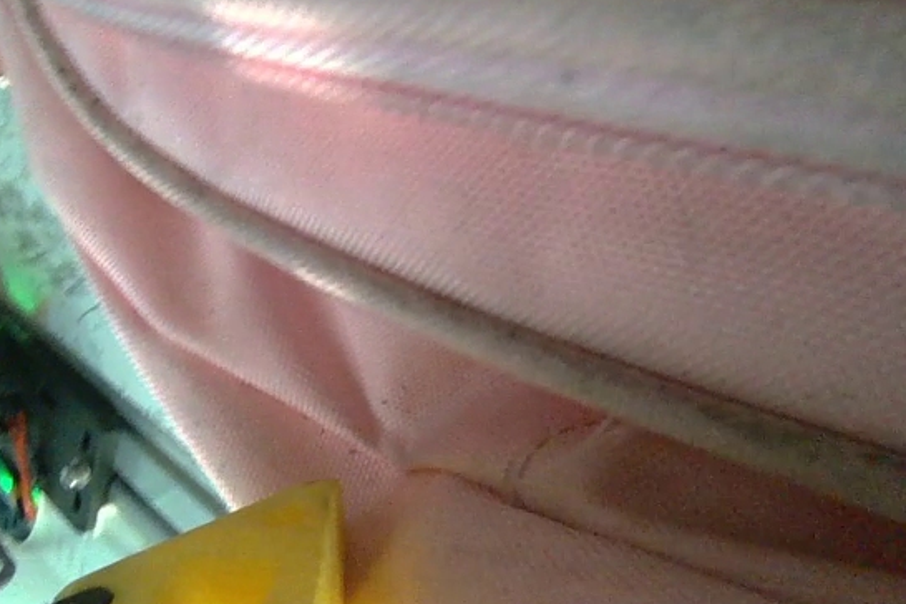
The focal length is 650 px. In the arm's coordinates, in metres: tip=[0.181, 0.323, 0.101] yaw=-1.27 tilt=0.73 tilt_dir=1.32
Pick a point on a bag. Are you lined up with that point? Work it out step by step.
Bag: at (642, 442)
Spot straight below the gripper: (472, 459)
Error right in the image ~ 0.027 m
Error up in the image ~ 0.007 m
Image right, in the arm's axes = (cos(yaw), sin(yaw)) = (cos(-1.27), sin(-1.27)) = (0.296, -0.955)
Image up, in the arm's axes = (-sin(yaw), cos(yaw)) = (0.955, 0.296)
Move = error right * image right + error up * image up = 0.027 * (0.296, -0.955) + 0.007 * (0.955, 0.296) = (0.015, -0.024) m
New position = tip + move = (0.181, 0.323) + (0.015, -0.024) = (0.196, 0.299) m
Distance to move = sqrt(0.015**2 + (-0.024)**2) = 0.028 m
Lined up (within 0.02 m)? 0.028 >= 0.02, so no
